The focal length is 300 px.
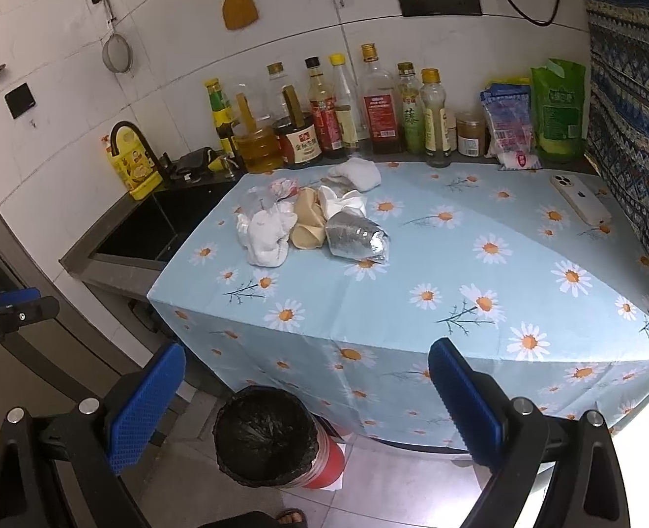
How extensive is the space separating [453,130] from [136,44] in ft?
3.079

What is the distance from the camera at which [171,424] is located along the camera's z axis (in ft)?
3.670

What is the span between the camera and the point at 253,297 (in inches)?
16.65

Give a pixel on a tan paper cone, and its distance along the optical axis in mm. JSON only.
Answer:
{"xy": [308, 224], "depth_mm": 444}

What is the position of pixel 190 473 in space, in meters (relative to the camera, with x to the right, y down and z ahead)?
(-0.546, 0.891, 0.955)

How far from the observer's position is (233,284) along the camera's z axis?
0.455 meters

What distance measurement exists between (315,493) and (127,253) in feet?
3.474

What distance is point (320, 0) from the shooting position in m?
0.464

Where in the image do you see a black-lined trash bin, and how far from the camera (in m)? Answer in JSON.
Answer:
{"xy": [266, 436], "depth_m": 0.692}

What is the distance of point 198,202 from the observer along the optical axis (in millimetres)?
843

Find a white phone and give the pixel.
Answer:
(581,200)

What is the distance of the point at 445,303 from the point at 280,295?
218 mm

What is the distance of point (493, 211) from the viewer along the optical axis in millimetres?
432

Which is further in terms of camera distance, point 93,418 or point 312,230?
point 312,230

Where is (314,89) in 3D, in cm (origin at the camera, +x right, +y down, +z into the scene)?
(-1.6, -38.1, 58.5)

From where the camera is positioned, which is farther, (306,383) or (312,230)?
(306,383)

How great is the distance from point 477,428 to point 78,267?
3.180 feet

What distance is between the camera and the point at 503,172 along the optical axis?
504mm

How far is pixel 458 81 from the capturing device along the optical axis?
1.678ft

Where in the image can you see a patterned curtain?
(642, 131)

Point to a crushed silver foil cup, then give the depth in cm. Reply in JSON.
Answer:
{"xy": [357, 239], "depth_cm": 38.9}

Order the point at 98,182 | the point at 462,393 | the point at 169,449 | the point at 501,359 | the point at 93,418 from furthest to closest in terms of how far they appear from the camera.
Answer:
the point at 169,449 → the point at 98,182 → the point at 501,359 → the point at 462,393 → the point at 93,418
